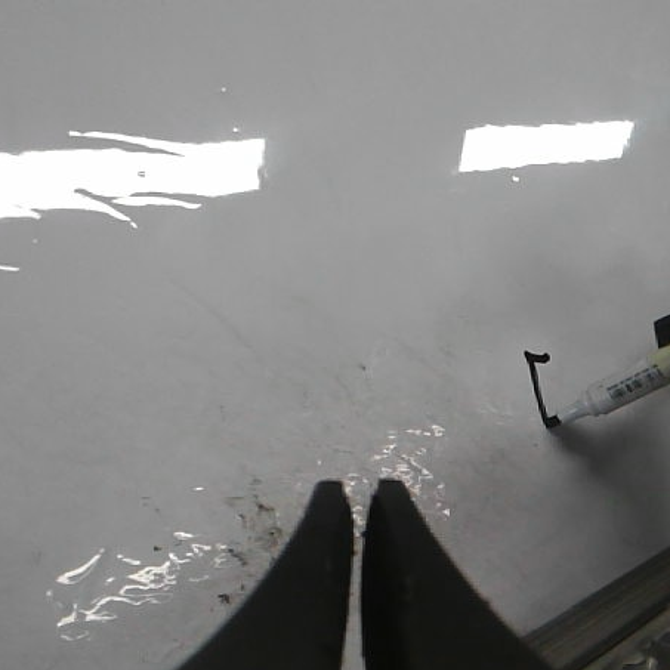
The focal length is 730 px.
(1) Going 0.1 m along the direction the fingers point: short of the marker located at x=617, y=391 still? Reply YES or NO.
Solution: YES
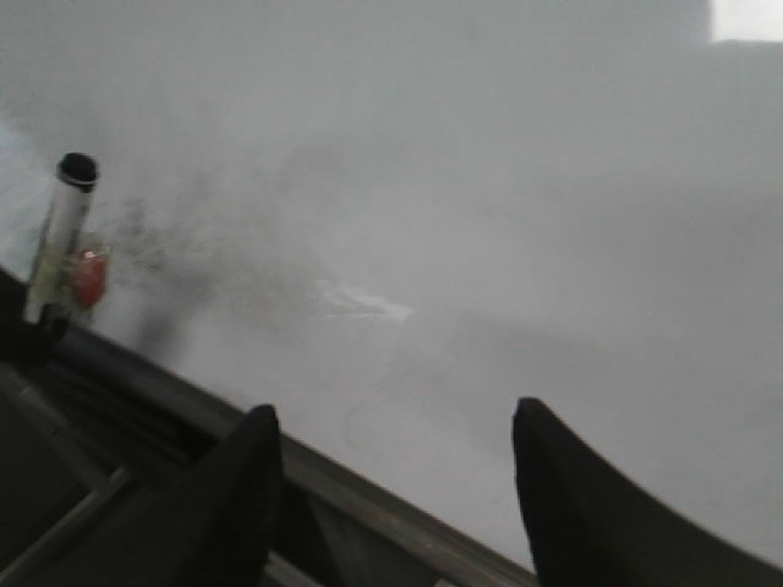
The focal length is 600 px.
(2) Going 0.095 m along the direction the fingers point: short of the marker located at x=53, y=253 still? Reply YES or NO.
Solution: YES
